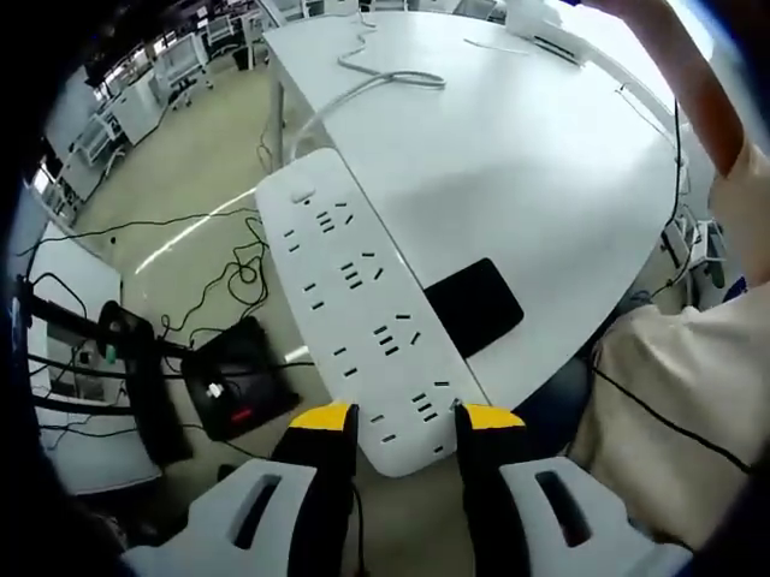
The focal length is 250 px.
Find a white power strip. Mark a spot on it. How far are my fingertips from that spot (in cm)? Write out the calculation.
Where the fingertips would meet: at (397, 385), depth ≈ 12.4 cm
White power strip: at (386, 357), depth ≈ 13.0 cm
Ahead = object depth − fingertip depth = 13.0 − 12.4 = 0.6 cm
Right of the fingertips ≈ -0.6 cm
Down from the fingertips ≈ -1.4 cm
Total distance = √(ahead² + right² + down²) = √(0.6² + (-0.6)² + (-1.4)²) = 1.6 cm
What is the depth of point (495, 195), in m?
0.189
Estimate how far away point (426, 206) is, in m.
0.178
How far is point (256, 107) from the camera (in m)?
1.346
